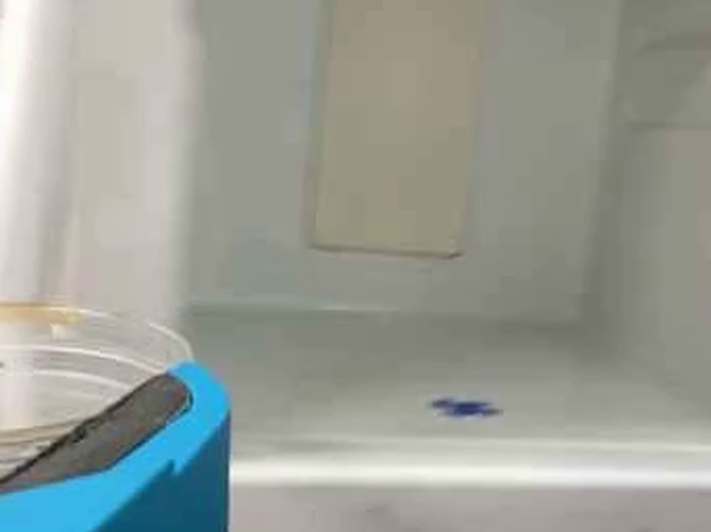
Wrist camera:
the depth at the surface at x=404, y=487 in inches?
12 in.

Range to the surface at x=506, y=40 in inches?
23 in.

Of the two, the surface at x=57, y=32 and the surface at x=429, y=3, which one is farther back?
The surface at x=429, y=3.

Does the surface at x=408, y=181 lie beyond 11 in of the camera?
Yes.

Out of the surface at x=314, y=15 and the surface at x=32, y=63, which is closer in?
The surface at x=32, y=63.

